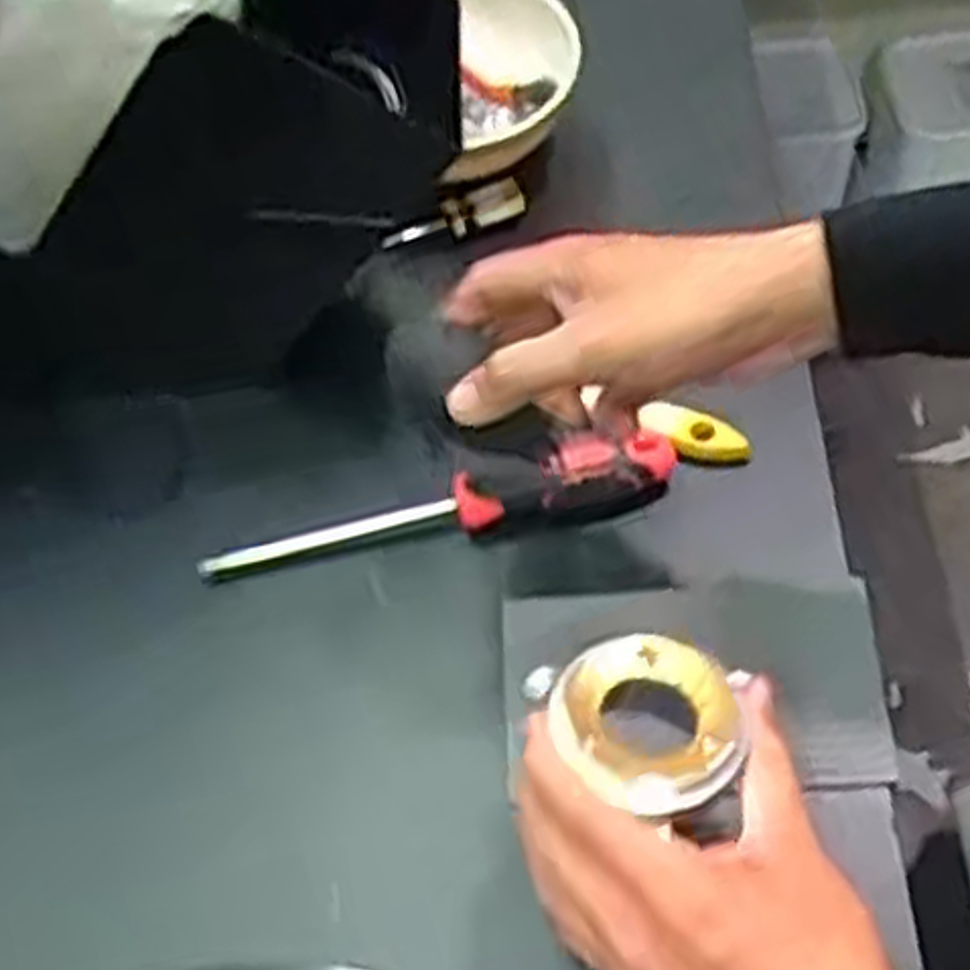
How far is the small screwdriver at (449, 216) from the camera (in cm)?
71.9
